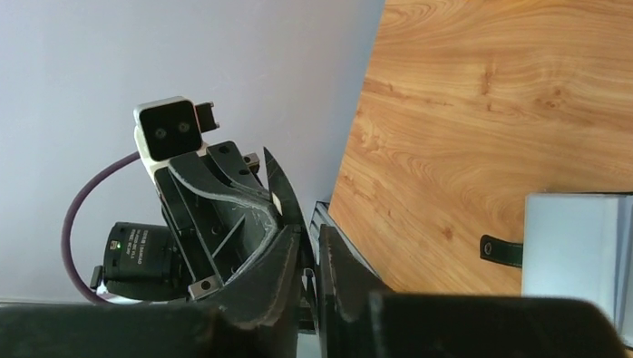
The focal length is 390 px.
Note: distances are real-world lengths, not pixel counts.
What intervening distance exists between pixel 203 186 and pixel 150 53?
509mm

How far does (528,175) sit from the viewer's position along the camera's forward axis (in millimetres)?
349

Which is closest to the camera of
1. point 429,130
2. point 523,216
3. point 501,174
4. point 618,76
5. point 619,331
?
point 619,331

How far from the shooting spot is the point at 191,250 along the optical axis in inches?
10.31

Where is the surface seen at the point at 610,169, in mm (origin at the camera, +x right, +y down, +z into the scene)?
(212, -7, 282)

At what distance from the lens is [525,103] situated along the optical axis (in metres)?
0.364

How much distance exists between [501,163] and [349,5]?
46.7 cm

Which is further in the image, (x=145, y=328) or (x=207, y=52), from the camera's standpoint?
(x=207, y=52)

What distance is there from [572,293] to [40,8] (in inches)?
30.51

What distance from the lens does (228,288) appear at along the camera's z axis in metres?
0.086

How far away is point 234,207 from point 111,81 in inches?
21.70

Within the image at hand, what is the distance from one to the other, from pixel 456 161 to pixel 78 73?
607mm

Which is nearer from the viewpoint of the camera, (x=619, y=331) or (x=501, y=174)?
(x=619, y=331)

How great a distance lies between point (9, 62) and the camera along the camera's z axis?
60.9 centimetres

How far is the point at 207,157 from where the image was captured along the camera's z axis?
27.8cm

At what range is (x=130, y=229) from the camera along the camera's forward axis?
1.037 feet

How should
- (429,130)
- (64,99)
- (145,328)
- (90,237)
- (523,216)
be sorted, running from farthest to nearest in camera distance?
(90,237)
(64,99)
(429,130)
(523,216)
(145,328)

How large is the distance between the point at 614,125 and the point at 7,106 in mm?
805

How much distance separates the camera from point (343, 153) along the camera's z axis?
0.807 meters

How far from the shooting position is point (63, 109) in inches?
25.52

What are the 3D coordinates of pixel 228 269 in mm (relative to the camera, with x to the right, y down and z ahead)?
(-56, 57, 242)

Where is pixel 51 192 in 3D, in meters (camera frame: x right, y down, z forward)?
(-0.476, 0.024, 0.683)

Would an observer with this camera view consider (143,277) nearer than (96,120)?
Yes
